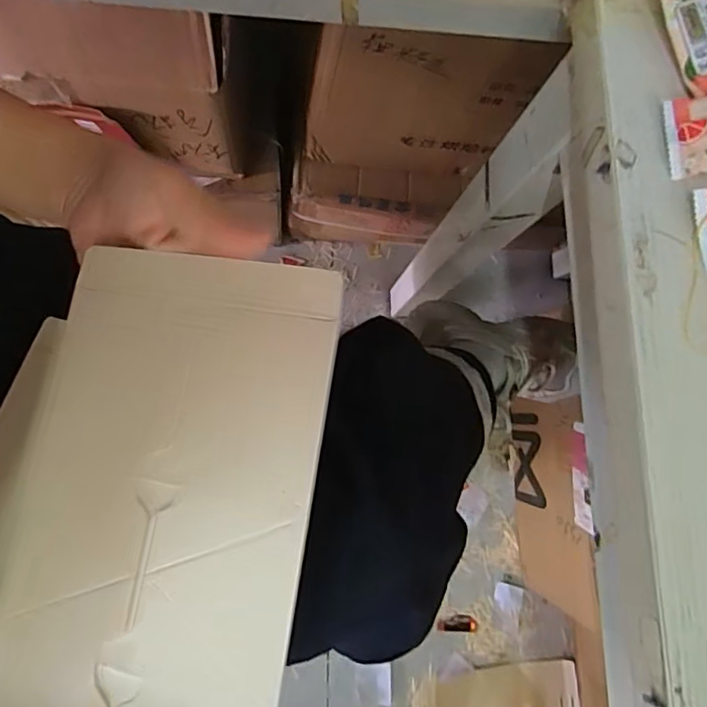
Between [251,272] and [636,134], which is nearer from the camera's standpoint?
[251,272]

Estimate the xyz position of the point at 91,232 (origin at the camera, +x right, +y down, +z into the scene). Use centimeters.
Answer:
(-12.4, -5.9, 24.6)

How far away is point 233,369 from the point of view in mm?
224

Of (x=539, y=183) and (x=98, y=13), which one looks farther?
(x=98, y=13)

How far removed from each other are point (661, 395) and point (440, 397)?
0.928 feet

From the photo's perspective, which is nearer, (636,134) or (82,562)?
(82,562)

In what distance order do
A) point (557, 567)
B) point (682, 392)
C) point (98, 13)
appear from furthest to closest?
point (557, 567) > point (98, 13) > point (682, 392)

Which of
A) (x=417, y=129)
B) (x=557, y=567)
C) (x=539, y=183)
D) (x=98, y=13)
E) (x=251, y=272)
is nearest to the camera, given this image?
(x=251, y=272)

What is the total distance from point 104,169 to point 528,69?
409mm

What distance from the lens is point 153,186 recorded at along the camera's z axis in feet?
0.731

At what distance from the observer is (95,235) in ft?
0.806

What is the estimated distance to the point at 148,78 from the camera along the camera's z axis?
0.481 m

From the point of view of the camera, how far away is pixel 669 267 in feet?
0.819

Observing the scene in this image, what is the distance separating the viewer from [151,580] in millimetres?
221

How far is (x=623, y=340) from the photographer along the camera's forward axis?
10.08 inches

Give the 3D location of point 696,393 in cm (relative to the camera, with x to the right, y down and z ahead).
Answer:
(15.4, 1.6, 24.9)

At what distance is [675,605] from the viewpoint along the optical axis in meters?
0.237

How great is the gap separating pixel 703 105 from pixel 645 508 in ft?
0.618

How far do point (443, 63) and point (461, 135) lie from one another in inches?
5.93

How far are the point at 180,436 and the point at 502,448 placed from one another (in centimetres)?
82.7

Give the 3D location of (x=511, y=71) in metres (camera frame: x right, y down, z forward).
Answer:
(0.150, -0.270, 0.482)

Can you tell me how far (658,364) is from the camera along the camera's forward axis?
25.0cm

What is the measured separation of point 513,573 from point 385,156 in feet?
2.332
